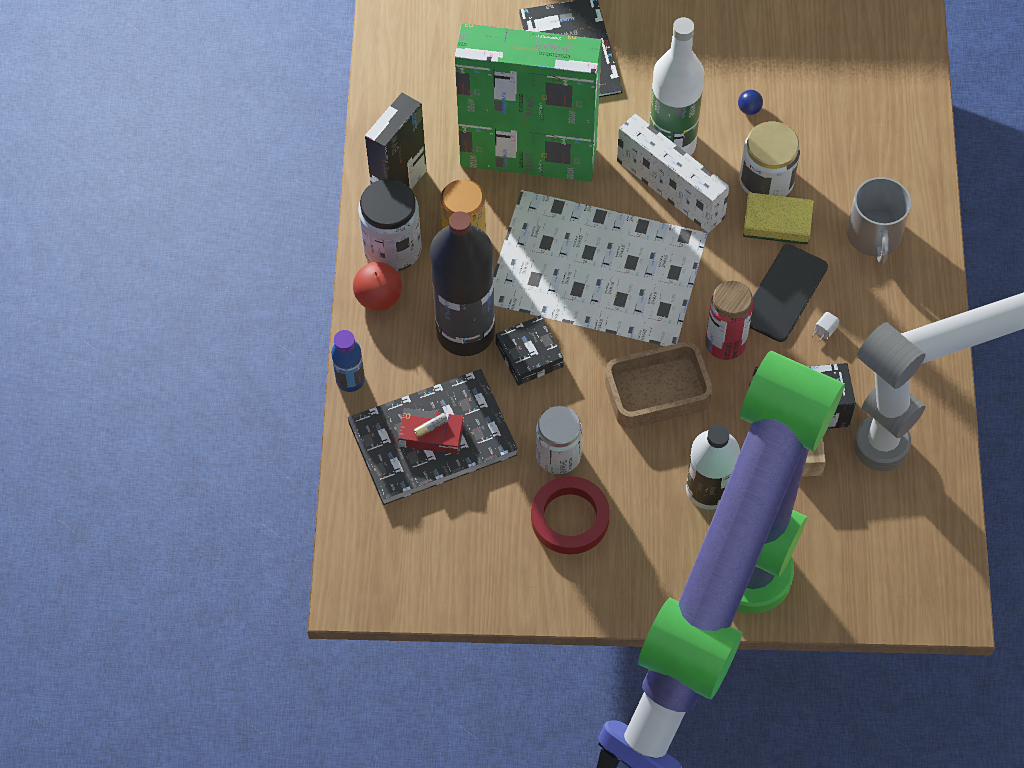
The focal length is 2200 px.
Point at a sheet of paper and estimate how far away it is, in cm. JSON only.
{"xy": [597, 268], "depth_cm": 335.5}
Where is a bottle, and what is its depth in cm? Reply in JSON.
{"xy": [463, 286], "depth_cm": 310.4}
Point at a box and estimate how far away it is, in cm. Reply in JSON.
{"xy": [434, 438], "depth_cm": 317.2}
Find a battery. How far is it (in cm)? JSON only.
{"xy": [430, 425], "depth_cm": 316.6}
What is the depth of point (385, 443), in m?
3.198
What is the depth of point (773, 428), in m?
2.633
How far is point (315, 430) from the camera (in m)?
4.000
